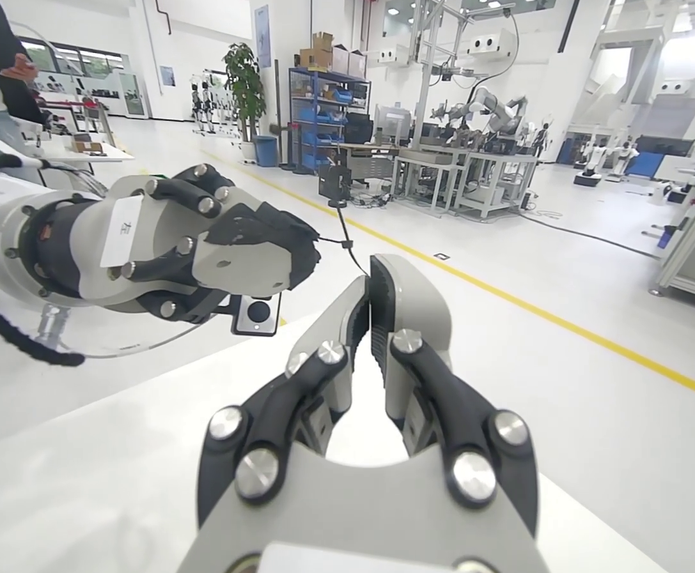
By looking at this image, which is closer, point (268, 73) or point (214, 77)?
point (268, 73)

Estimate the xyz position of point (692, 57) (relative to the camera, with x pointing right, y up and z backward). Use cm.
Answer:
(522.2, 345.7, -371.0)

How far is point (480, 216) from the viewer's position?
3.672 metres

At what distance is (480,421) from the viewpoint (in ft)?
0.223

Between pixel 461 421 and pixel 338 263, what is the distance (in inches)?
88.87

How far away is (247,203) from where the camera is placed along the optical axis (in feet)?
0.446

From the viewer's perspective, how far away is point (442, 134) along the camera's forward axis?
393.1cm

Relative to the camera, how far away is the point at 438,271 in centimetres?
228.8

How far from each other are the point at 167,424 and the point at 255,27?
232.39 inches

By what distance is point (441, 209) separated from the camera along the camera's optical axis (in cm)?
379.4

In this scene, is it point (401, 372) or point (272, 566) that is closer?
point (272, 566)

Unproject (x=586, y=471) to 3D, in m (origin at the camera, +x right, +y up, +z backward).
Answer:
(0.875, -0.671, -1.010)

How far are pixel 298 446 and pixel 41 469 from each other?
0.462 metres

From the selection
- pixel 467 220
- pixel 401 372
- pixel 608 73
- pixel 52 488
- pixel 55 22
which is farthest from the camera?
pixel 55 22

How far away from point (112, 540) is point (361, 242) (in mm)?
2502

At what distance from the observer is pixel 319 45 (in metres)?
4.208

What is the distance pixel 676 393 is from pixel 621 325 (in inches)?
21.62

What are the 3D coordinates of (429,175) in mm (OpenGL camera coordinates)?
(1235, 1639, -4039)

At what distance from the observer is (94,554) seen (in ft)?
0.955

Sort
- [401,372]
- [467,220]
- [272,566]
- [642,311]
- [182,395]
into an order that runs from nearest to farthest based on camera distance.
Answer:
[272,566], [401,372], [182,395], [642,311], [467,220]

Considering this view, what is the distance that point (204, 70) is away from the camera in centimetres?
591.8

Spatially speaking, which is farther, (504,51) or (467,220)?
(504,51)

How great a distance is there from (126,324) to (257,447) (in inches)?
71.26
